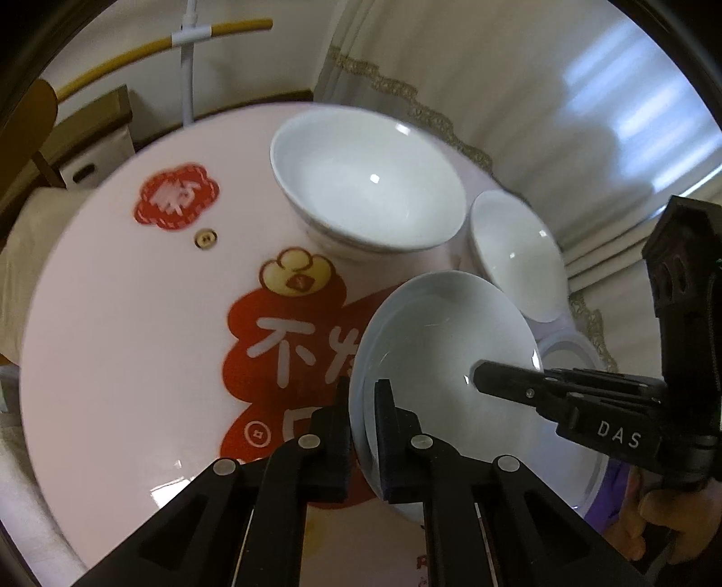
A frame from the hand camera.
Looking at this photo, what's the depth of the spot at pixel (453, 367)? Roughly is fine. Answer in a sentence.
Its depth is about 0.16 m.
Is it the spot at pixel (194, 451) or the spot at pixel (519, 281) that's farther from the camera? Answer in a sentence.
I'd go with the spot at pixel (519, 281).
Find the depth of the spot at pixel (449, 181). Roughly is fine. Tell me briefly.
Somewhere near 0.19 m.
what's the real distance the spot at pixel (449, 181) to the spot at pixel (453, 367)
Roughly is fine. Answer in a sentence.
They're about 0.13 m apart.
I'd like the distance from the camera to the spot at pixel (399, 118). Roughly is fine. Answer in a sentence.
I'd say 0.97 m.
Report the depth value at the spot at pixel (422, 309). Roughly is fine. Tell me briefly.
0.15 m from the camera.
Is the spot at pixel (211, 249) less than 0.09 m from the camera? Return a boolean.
false
